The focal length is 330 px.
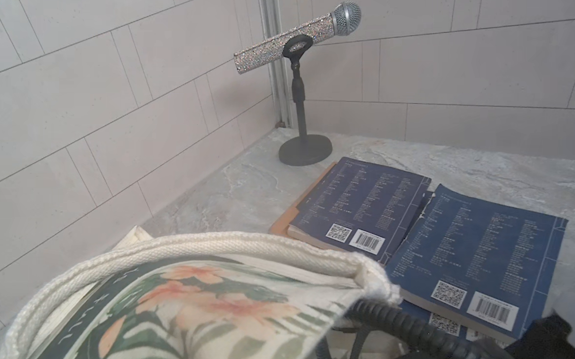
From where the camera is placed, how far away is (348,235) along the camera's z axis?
45.2 cm

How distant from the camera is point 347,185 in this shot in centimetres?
53.0

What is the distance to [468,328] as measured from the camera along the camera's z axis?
0.35 metres

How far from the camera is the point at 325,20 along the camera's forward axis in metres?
0.64

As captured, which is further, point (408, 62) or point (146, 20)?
point (408, 62)

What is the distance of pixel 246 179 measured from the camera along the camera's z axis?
702 millimetres

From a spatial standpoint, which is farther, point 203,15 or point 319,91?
point 319,91

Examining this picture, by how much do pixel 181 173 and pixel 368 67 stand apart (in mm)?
456

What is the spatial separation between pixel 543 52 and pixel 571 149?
0.16m

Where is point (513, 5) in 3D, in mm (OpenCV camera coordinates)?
(333, -244, 609)

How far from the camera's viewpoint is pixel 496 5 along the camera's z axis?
24.37 inches

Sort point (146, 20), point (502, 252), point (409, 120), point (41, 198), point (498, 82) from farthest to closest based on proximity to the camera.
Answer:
point (409, 120), point (498, 82), point (146, 20), point (41, 198), point (502, 252)

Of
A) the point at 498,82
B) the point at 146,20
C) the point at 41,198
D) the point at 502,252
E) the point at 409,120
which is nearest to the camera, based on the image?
the point at 502,252

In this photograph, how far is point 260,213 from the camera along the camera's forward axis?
594mm

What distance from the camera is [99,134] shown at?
544 millimetres

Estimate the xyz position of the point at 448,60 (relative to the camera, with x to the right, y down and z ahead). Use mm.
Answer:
(279, -197, 687)

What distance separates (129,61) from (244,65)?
222 millimetres

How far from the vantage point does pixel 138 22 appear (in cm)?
57.3

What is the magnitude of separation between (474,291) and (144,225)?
536 mm

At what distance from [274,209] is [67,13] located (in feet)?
1.49

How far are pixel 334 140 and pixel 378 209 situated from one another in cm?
32.8

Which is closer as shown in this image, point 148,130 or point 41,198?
point 41,198

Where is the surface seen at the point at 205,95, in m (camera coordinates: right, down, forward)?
(-0.189, -0.174, 0.722)
